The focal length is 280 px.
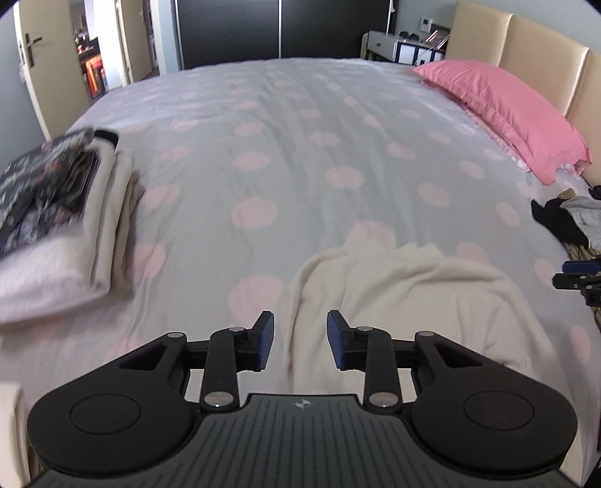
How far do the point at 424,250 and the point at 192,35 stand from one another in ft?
7.739

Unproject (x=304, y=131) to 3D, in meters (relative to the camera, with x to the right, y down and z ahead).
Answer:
(0.007, -0.277, 0.617)

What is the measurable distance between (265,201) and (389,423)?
16.49 inches

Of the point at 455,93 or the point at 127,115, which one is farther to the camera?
the point at 455,93

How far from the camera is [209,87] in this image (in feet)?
2.848

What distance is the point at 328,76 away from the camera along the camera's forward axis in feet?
3.199

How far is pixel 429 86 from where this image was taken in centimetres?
102.1

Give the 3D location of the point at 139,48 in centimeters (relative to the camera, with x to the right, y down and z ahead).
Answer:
(-218.9, -272.7, 256.6)

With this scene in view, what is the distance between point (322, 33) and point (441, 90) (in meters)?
1.446

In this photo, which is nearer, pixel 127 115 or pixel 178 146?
pixel 178 146

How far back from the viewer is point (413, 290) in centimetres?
34.7

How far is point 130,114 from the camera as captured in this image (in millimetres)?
745

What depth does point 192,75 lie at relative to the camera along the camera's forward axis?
1.014 m

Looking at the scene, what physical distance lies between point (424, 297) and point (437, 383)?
305 millimetres

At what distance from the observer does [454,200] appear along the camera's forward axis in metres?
0.480

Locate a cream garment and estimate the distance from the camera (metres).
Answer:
(405, 292), 0.344 metres

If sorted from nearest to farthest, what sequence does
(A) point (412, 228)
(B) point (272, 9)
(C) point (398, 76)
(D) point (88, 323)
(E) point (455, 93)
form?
1. (D) point (88, 323)
2. (A) point (412, 228)
3. (E) point (455, 93)
4. (C) point (398, 76)
5. (B) point (272, 9)

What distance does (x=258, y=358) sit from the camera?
0.326ft

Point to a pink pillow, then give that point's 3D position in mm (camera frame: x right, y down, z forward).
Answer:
(503,109), at (702, -490, 693)
